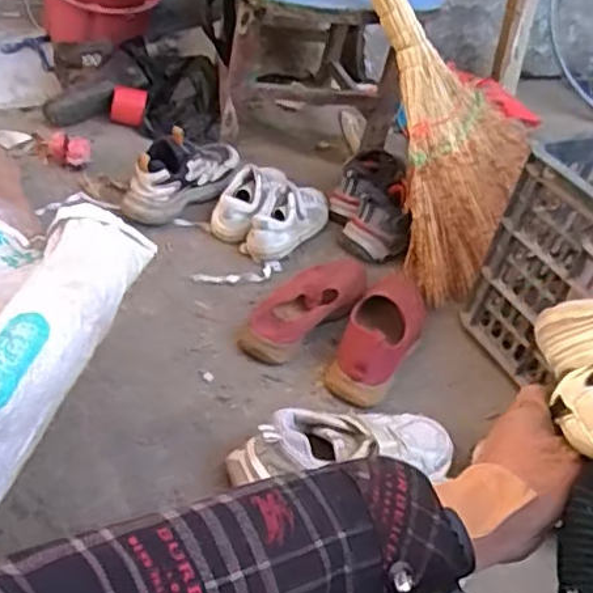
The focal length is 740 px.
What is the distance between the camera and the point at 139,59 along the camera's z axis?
140.0 cm

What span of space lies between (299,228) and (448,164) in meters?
0.240

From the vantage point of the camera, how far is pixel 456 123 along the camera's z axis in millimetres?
1145

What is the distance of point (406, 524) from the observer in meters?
0.345

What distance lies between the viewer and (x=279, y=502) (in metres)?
0.321

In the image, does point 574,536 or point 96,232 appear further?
point 96,232

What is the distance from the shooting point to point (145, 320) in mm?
950

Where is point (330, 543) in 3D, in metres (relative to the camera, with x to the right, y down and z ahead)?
(0.013, 0.102, 0.318)

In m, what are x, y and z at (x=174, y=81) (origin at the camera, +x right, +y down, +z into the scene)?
(-0.227, -0.402, 1.349)

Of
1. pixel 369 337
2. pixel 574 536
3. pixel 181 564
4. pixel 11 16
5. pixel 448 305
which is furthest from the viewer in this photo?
pixel 11 16

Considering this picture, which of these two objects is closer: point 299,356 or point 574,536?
point 574,536

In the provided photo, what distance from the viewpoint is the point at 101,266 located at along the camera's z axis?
2.102ft

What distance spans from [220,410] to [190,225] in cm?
35.4

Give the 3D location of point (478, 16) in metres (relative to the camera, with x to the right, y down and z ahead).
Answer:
(0.405, -0.631, 1.693)

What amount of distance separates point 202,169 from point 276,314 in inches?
12.12

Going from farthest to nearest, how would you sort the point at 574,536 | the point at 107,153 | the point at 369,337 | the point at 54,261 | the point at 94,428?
the point at 107,153 > the point at 369,337 > the point at 94,428 > the point at 54,261 > the point at 574,536

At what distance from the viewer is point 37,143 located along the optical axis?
3.961 ft

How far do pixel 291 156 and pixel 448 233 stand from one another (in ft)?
1.331

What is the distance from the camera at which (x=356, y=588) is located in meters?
0.318

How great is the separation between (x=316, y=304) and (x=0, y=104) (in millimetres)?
738

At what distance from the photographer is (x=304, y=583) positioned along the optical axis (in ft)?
0.999

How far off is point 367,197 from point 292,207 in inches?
4.33

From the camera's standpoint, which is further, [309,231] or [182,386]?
[309,231]
